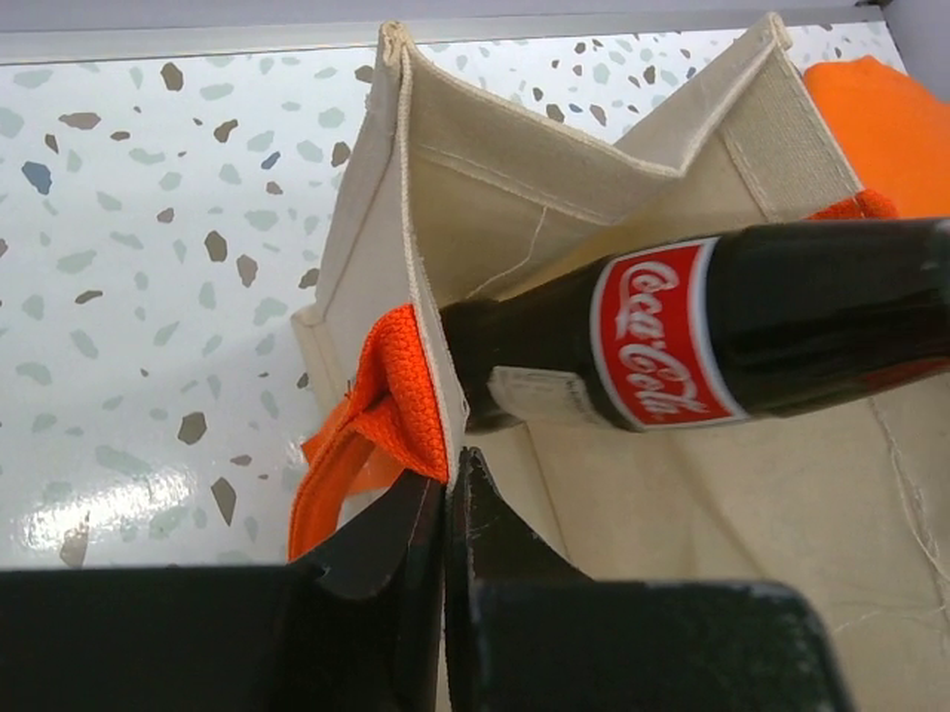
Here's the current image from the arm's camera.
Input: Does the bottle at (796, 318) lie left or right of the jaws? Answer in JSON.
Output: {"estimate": "right"}
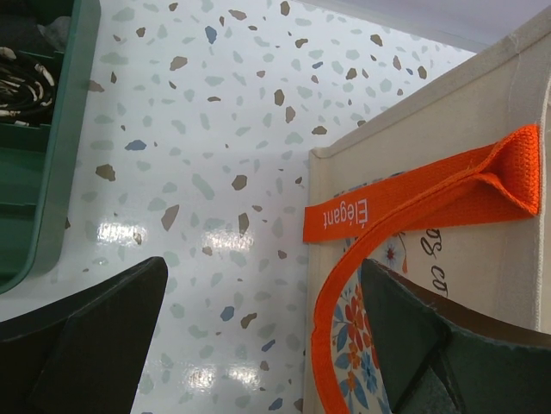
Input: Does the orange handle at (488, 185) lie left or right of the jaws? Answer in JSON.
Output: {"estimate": "right"}
